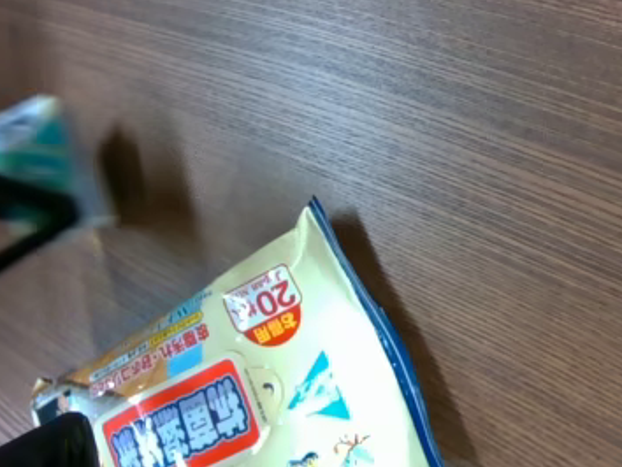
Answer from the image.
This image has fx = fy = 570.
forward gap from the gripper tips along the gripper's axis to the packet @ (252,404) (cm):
14
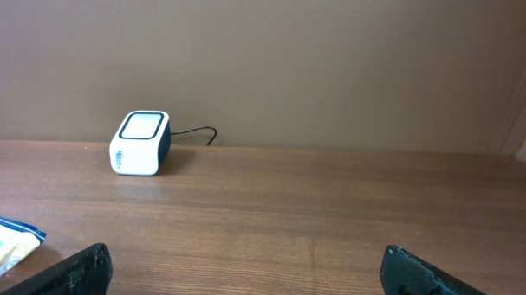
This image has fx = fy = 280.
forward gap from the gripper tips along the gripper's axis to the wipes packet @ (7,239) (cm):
17
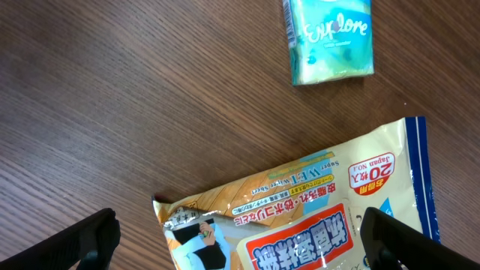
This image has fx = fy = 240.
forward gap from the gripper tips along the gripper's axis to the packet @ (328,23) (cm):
10
